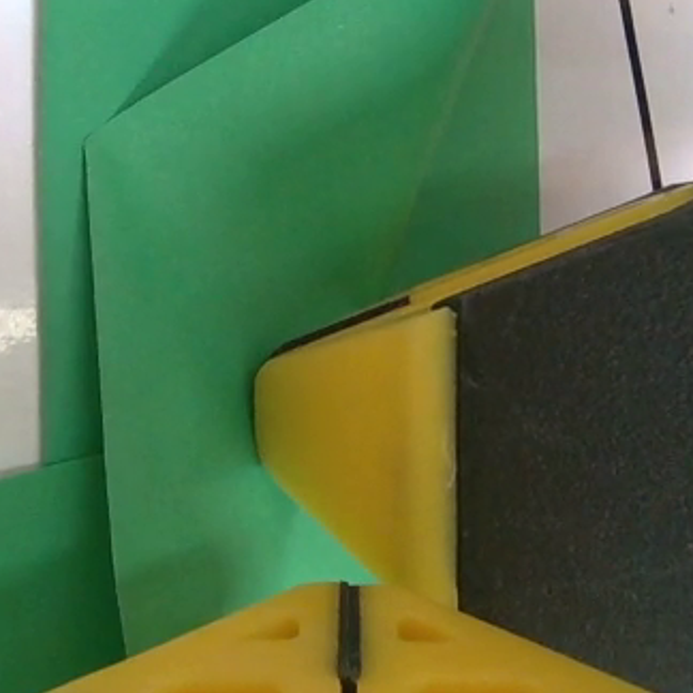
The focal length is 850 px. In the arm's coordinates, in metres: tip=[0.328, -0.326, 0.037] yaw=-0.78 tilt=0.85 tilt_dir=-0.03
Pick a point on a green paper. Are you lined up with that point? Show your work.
Green paper: pixel (50, 606)
Where the gripper would land if lowered straight down: (222, 581)
Gap right in the image ≈ -0.023 m
Gap up in the image ≈ 0.000 m
Image right, in the arm's axes = (cos(yaw), sin(yaw)) = (cos(-0.78), sin(-0.78)) = (0.711, -0.703)
Image up, in the arm's axes = (-sin(yaw), cos(yaw)) = (0.703, 0.711)
Move = gap right × image right + gap up × image up = -0.023 × (0.711, -0.703) + 0.000 × (0.703, 0.711) = (-0.016, 0.016) m
Target = tip + move = (0.328, -0.326) + (-0.016, 0.016) = (0.312, -0.310) m
Distance to move = √((-0.016)² + 0.016²) = 0.023 m
Lined up (within 0.02 m)? 0.023 ≥ 0.02, so no
